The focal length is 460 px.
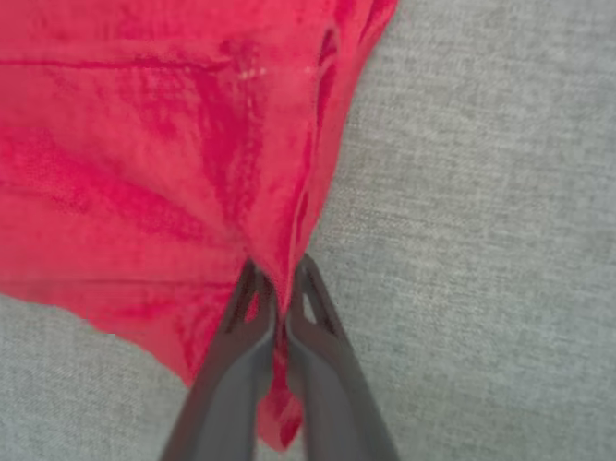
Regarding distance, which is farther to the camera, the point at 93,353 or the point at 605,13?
the point at 93,353

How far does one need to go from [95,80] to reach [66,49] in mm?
16

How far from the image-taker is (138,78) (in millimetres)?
109

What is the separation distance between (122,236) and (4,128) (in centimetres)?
4.6

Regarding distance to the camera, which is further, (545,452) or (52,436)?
(52,436)

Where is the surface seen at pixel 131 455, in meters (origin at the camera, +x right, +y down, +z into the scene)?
(-0.054, 0.070, 0.136)

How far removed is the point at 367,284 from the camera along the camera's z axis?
0.393 ft

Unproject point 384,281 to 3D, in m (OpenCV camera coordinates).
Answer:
(0.019, 0.013, 0.119)

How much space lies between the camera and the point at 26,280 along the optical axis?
0.124 m

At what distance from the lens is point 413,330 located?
4.72 inches

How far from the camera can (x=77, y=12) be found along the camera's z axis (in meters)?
0.116

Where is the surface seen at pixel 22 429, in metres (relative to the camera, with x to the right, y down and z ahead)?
(-0.095, 0.067, 0.143)

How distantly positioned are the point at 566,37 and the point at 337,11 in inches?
2.12

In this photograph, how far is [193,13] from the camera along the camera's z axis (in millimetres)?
113

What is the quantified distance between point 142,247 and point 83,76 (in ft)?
0.153

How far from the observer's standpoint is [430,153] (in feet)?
0.378

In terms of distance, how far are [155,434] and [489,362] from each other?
0.315ft

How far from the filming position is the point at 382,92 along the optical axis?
115 millimetres

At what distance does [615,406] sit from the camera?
0.382 feet

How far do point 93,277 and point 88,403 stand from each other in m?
0.045
